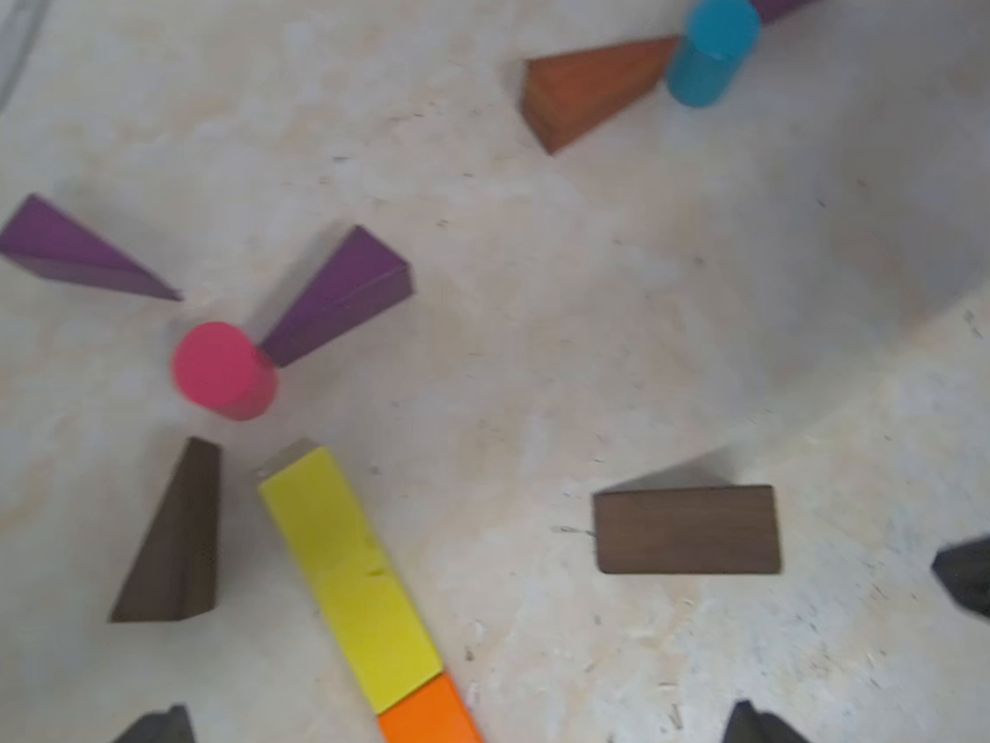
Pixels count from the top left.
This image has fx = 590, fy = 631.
Scanning the photo from the right edge inward, does the blue cylinder located at 722,33 show up later than the orange bar located at 434,741?
no
Would moving the blue cylinder located at 722,33 leftward in the camera view bring it horizontally closer to the yellow bar located at 311,503?
yes
Suppose a fan blew on the yellow bar located at 311,503 from the side that faces the centre of the picture. Which way would it get pushed, right or left?
left
